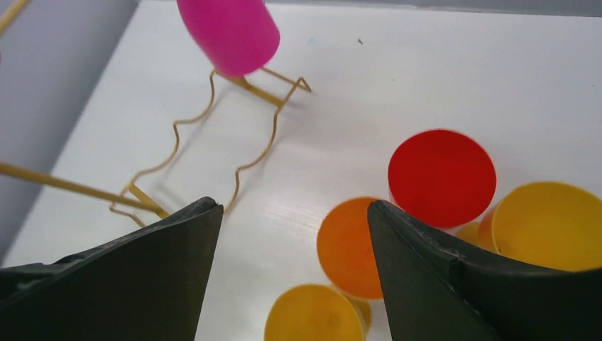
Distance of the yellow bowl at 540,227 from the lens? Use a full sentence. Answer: The camera depth at the yellow bowl at 540,227 is 0.254 meters.
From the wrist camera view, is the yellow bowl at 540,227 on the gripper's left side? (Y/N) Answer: N.
